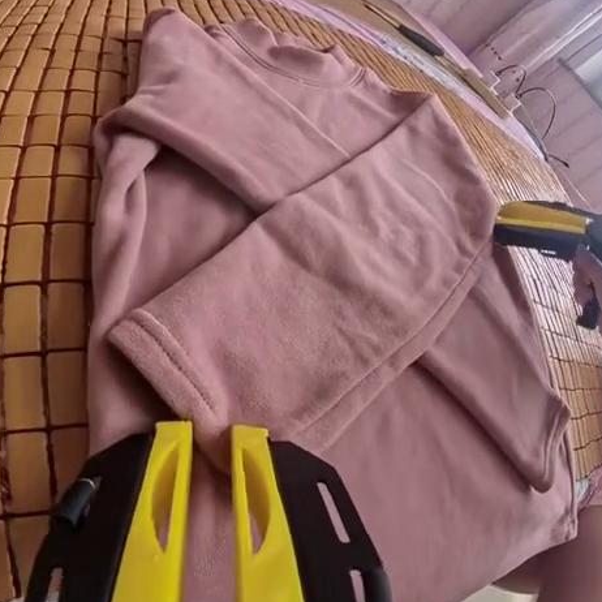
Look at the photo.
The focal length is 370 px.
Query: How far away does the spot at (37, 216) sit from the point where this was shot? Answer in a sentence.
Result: The spot at (37, 216) is at a depth of 17.7 cm.
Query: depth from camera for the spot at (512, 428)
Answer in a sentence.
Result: The spot at (512, 428) is at a depth of 28.4 cm.
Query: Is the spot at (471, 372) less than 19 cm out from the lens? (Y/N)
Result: N.
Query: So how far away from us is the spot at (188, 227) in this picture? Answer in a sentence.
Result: The range from the camera to the spot at (188, 227) is 21.1 cm.
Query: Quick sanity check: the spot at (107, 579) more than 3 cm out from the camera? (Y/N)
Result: Y.
